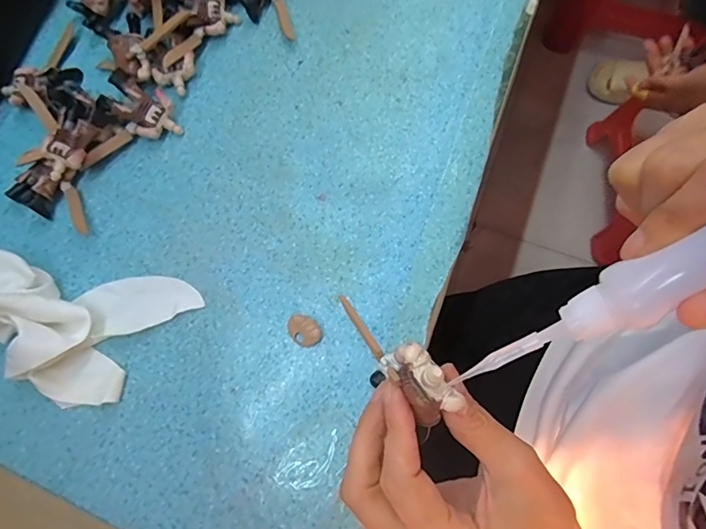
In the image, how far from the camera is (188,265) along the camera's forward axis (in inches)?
13.53

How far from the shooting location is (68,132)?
0.338 metres

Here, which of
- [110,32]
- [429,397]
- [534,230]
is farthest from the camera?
[534,230]

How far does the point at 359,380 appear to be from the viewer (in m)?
0.317

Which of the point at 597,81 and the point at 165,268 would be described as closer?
the point at 165,268

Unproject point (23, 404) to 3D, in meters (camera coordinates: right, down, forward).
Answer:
(-0.229, 0.098, 0.334)

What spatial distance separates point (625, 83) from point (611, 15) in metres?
0.159

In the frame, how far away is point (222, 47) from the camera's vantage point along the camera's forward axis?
38.1 cm

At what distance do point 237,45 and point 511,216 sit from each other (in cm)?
83.7

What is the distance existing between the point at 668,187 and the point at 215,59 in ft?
1.149

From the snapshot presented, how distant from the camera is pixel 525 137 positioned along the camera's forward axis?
1.084 meters

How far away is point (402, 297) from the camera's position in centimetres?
32.7

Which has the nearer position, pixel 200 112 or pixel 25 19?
pixel 200 112

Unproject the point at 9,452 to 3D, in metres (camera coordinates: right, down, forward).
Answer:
(-0.233, 0.128, 0.326)

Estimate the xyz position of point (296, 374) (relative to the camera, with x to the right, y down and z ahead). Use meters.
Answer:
(-0.038, 0.075, 0.320)

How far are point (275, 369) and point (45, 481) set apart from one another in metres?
0.169

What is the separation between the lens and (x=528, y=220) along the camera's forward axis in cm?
107.4

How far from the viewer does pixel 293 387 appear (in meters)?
0.318

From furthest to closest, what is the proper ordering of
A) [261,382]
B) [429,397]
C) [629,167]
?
[261,382] > [429,397] > [629,167]

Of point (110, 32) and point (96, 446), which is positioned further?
point (110, 32)

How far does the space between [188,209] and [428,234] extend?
0.597ft

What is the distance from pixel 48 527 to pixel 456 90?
0.401 metres

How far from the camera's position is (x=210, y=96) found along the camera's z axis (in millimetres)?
373
